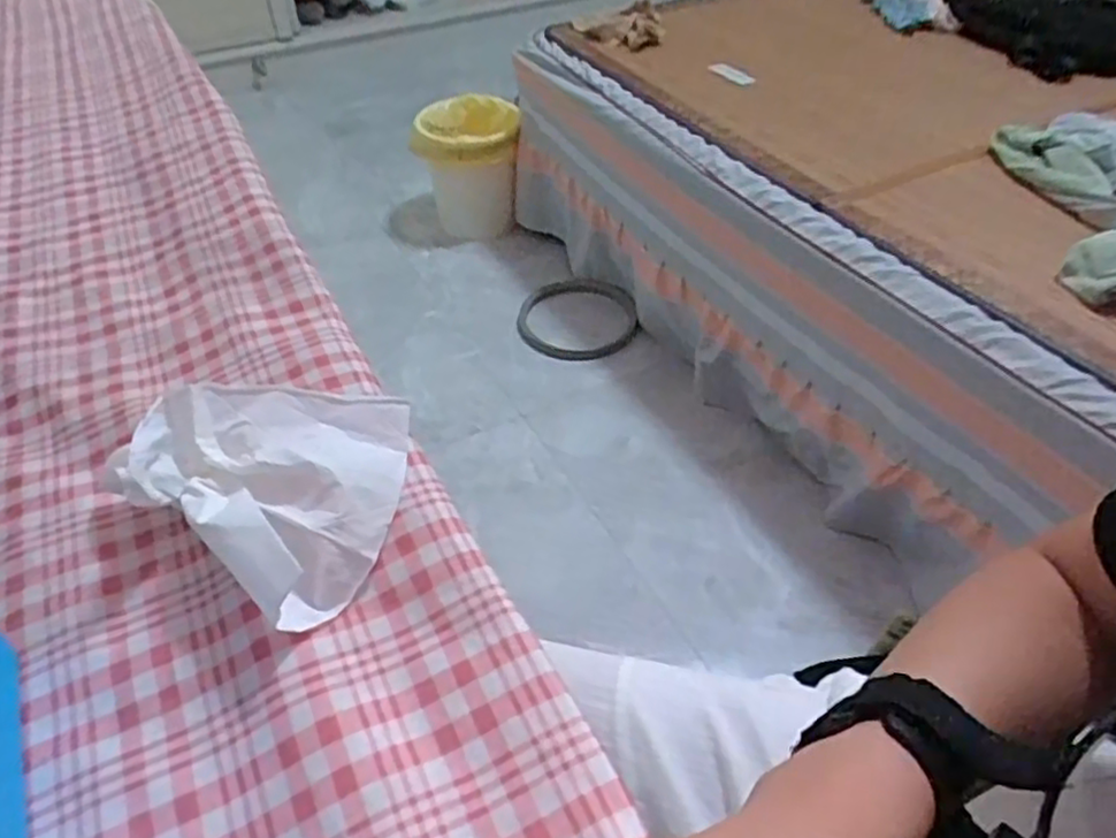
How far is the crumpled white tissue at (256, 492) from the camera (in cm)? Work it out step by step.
Endpoints: (102, 483), (404, 483)
Physical size ≈ 12.2 cm
Apparent size = 404 - 102 = 302 px
Focal length ≈ 760 px
Distance = focal length * physical size / apparent size = 760 * 12.2 / 302 = 30.7 cm
